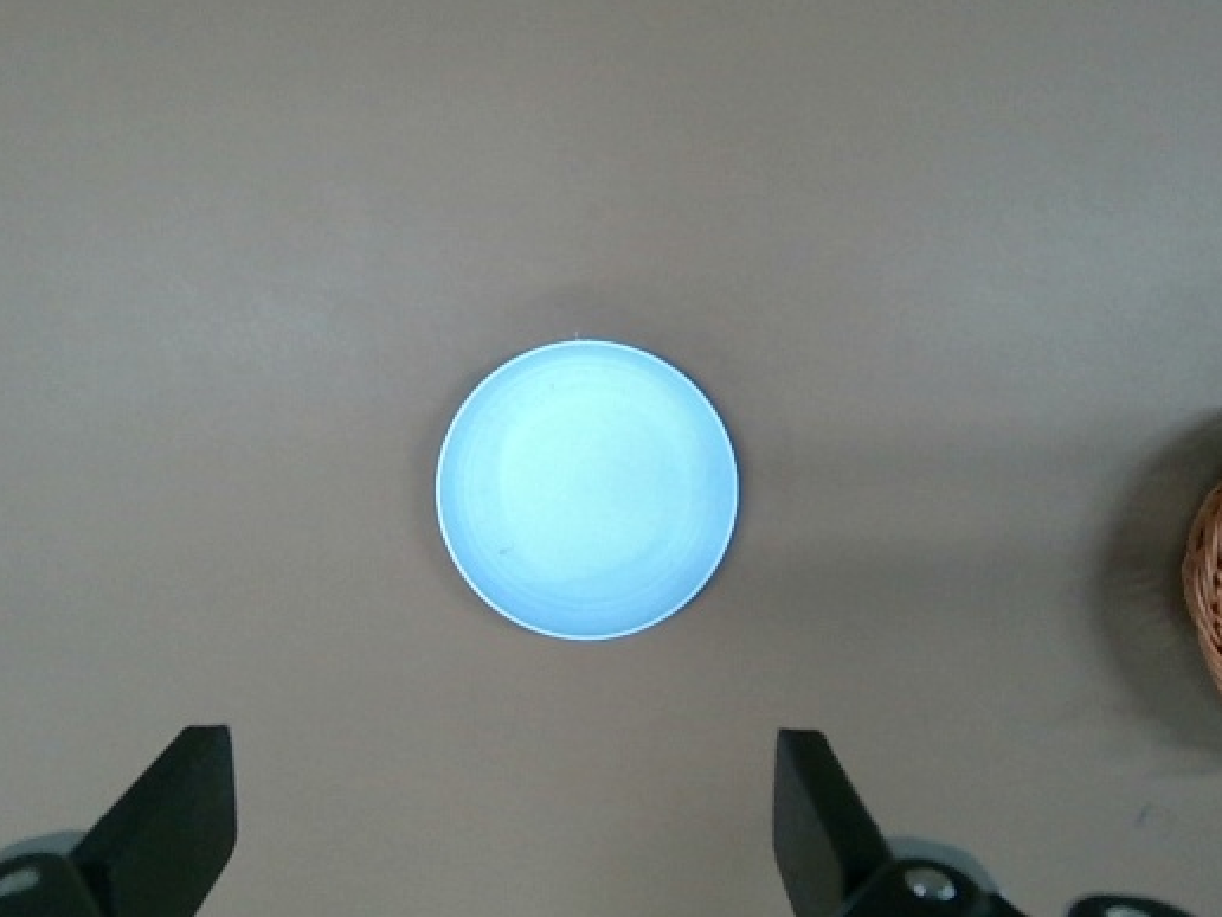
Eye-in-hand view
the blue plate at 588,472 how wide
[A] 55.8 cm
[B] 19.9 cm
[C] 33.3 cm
B
